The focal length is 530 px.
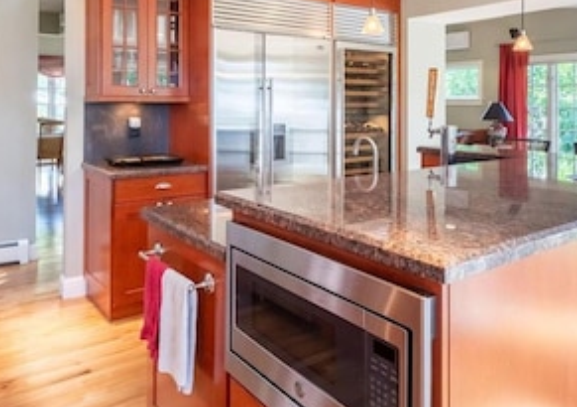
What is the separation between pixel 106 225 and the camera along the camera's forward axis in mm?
3315

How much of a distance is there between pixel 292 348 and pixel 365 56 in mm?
3414

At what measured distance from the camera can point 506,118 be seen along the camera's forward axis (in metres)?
4.97

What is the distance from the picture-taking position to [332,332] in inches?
48.8

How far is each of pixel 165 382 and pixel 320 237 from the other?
1108 millimetres

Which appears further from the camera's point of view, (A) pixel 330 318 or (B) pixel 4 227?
(B) pixel 4 227

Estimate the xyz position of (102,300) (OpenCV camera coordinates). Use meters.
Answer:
(-1.19, 0.59, 3.46)

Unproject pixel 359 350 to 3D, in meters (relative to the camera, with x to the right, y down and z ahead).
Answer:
(0.15, 0.29, 1.17)

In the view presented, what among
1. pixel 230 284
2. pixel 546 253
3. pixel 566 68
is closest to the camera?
pixel 546 253

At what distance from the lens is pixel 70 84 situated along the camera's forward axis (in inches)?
137

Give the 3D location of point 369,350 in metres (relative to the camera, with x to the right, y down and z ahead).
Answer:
(0.16, 0.29, 1.14)

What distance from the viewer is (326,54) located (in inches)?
159

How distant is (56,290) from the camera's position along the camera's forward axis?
387 cm

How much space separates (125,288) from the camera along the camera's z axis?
132 inches

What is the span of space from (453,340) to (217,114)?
9.14 ft

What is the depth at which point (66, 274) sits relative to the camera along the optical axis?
12.2 feet

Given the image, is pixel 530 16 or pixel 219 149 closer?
pixel 219 149

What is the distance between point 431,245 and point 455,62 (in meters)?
7.35

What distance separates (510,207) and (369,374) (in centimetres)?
67

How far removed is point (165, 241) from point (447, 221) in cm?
102

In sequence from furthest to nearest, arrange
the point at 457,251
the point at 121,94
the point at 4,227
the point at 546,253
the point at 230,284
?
the point at 4,227 → the point at 121,94 → the point at 230,284 → the point at 546,253 → the point at 457,251

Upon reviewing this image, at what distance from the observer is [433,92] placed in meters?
4.68

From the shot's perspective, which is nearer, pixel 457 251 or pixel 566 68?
pixel 457 251
